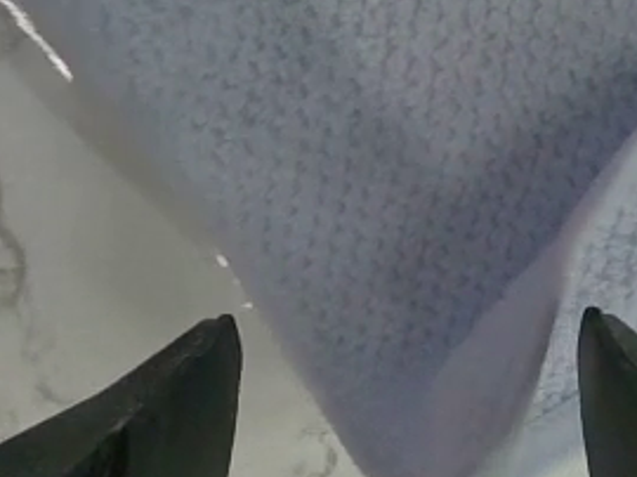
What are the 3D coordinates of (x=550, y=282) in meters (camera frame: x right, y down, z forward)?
(0.043, 0.008, 0.167)

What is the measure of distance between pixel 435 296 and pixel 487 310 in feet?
0.04

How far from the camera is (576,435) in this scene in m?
0.20

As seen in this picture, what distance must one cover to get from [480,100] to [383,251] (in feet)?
0.11

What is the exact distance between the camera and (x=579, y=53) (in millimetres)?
164

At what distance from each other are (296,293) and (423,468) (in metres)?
0.04

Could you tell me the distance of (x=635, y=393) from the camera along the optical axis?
108 mm

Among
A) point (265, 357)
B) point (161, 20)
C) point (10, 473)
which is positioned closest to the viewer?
point (10, 473)

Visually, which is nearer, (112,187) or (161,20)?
(161,20)

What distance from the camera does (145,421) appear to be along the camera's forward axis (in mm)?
102

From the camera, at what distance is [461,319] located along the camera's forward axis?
0.18 meters

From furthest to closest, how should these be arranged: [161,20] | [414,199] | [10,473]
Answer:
1. [414,199]
2. [161,20]
3. [10,473]

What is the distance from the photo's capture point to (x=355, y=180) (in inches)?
6.67

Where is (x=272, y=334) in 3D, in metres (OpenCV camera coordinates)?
(-0.009, 0.019, 0.184)

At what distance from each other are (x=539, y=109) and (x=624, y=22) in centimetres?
2.2

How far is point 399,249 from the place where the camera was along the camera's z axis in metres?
0.18

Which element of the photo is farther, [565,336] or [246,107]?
[565,336]

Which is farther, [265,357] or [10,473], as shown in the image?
[265,357]

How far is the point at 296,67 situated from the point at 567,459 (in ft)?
0.36

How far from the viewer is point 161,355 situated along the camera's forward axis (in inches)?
5.09

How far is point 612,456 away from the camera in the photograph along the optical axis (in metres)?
0.12

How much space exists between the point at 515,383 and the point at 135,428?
0.09 m

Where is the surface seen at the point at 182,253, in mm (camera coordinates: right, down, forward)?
(-26, 3, 182)
